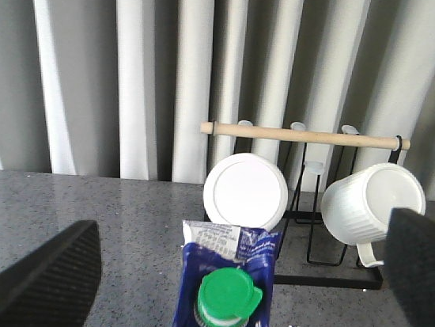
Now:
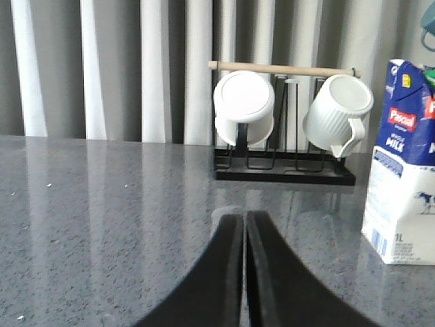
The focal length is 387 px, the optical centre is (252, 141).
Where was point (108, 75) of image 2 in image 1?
[74, 101]
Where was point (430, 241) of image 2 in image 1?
out of view
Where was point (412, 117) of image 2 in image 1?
out of view
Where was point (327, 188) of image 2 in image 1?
[348, 297]
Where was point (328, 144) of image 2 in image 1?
[353, 241]
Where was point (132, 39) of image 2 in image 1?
[104, 51]
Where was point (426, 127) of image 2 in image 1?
out of view
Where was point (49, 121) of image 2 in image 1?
[4, 152]
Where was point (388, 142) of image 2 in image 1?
out of view
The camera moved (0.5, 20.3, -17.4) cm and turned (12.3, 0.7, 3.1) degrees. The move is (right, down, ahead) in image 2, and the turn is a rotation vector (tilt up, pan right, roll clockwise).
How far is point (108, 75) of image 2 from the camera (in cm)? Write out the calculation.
Match in image 1: (74, 101)
Lens distortion: small
Without the rotation = (74, 101) rotated by (-12.3, -0.7, -3.1) degrees = (68, 194)
Parallax in y = 194 - 75 = 119 px
Pixels from centre = 194 - 141 = 53 px
Depth = (focal length · move down - pixels from centre · move ahead) / parallax = (387 · 20.3 - 53 · (-17.4)) / 119 = (7856.1 - (-922.2)) / 119 = 8778.3 / 119 = 73.8 cm
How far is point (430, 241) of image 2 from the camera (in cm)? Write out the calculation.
Match in image 1: out of view, so can't triangulate
Depth by eye ≈ 38.8 cm
